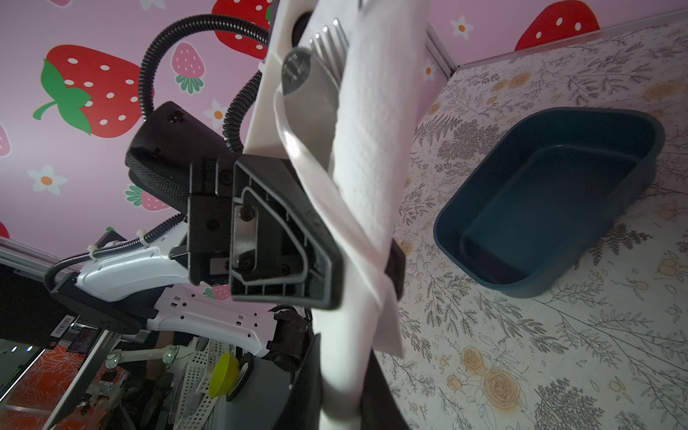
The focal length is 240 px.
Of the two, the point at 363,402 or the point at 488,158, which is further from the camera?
the point at 488,158

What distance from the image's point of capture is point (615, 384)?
0.226m

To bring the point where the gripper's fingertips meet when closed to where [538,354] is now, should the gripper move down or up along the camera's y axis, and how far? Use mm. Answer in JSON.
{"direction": "down", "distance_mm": 105}

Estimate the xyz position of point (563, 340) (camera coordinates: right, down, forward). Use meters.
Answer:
(0.247, 0.136, 0.267)

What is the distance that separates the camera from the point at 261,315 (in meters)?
0.426

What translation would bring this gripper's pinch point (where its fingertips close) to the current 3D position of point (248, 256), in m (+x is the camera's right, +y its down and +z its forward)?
(-0.039, -0.031, 0.012)

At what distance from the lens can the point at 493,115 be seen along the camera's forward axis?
51.0 cm

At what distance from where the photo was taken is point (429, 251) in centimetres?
46.3

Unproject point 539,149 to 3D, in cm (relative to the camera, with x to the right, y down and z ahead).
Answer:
(31.6, -9.0, 38.1)

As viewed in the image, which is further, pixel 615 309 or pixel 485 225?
pixel 485 225

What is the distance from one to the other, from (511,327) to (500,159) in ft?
0.761

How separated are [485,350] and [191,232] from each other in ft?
1.205

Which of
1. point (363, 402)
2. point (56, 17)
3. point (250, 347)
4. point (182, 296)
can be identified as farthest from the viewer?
point (56, 17)

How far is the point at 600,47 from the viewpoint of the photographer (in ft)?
1.321

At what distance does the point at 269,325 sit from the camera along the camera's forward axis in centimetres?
42.2

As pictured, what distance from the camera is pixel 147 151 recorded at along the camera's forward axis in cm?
14.8

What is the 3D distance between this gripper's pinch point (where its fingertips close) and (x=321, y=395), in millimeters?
26

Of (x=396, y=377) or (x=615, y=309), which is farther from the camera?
(x=396, y=377)

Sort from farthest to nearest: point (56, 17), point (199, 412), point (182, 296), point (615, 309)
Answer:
point (199, 412) → point (56, 17) → point (182, 296) → point (615, 309)

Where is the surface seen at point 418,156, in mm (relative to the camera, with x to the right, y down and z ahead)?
(207, -133, 641)

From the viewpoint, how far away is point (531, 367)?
27.5 centimetres

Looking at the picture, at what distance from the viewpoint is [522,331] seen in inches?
11.71

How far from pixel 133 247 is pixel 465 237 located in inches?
18.00

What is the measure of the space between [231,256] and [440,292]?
0.384 metres

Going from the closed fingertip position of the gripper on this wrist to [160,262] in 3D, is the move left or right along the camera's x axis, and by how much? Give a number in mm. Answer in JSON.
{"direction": "left", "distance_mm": 171}

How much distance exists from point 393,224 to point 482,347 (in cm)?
35.9

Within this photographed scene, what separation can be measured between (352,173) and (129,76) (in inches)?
27.71
